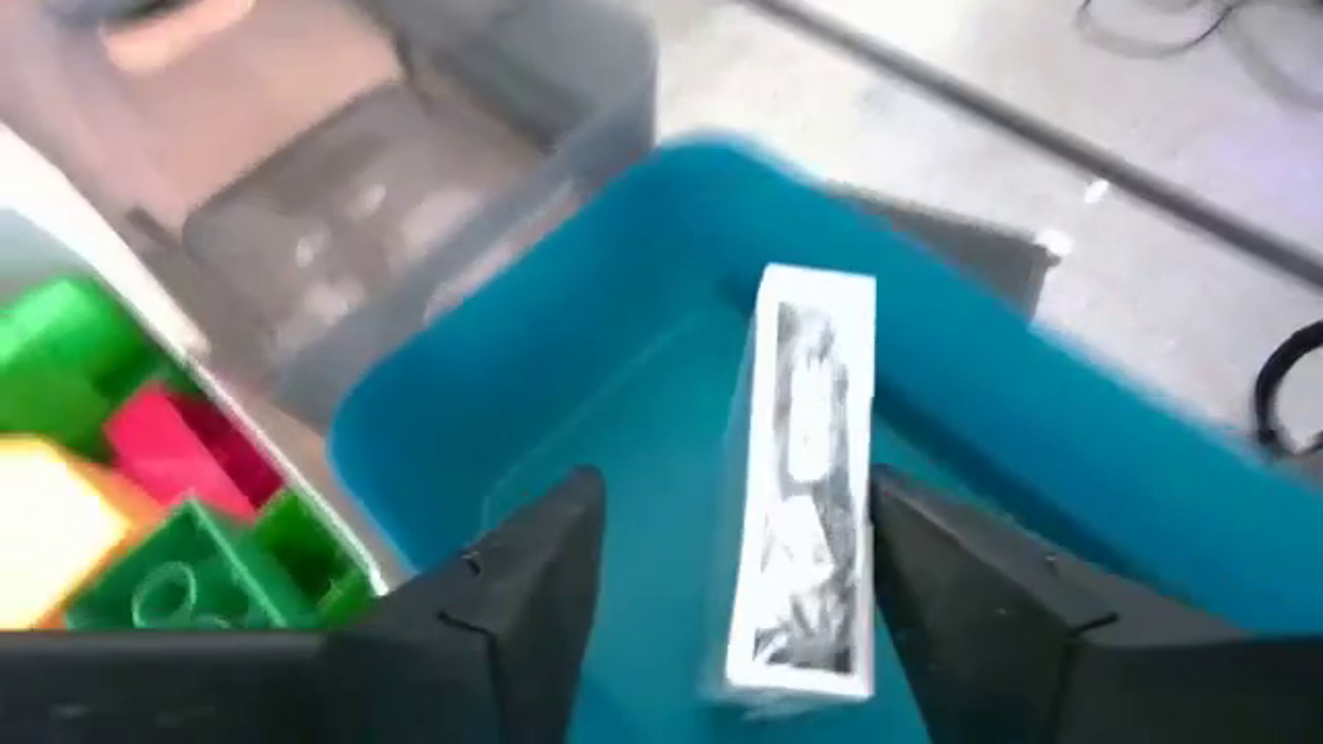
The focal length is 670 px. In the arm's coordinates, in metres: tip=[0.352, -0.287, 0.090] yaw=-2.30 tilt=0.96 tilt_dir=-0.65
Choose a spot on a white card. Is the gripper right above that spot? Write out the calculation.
White card: at (801, 486)
Spot straight below the gripper: (729, 491)
Offset right in the picture ≈ 0.010 m
Offset up in the picture ≈ -0.004 m
Picture right, in the arm's axes = (cos(yaw), sin(yaw)) = (cos(-2.30), sin(-2.30)) = (-0.666, -0.746)
Picture up, in the arm's axes = (-sin(yaw), cos(yaw)) = (0.746, -0.666)
Move = offset right * picture right + offset up * picture up = 0.010 * (-0.666, -0.746) + (-0.004) * (0.746, -0.666) = (-0.010, -0.005) m
Target = tip + move = (0.352, -0.287) + (-0.010, -0.005) = (0.342, -0.292) m
Distance to move = sqrt((-0.010)^2 + (-0.005)^2) = 0.011 m
Lined up (within 0.02 m)? 0.011 < 0.02, so yes
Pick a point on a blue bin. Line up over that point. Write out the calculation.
Blue bin: at (1034, 499)
Spot straight below the gripper: (729, 491)
Offset right in the picture ≈ 0.076 m
Offset up in the picture ≈ 0.023 m
Picture right, in the arm's axes = (cos(yaw), sin(yaw)) = (cos(-2.30), sin(-2.30)) = (-0.666, -0.746)
Picture up, in the arm's axes = (-sin(yaw), cos(yaw)) = (0.746, -0.666)
Move = offset right * picture right + offset up * picture up = 0.076 * (-0.666, -0.746) + 0.023 * (0.746, -0.666) = (-0.033, -0.072) m
Target = tip + move = (0.352, -0.287) + (-0.033, -0.072) = (0.319, -0.359) m
Distance to move = sqrt((-0.033)^2 + (-0.072)^2) = 0.079 m
Lined up already (within 0.02 m)? 0.079 >= 0.02, so no
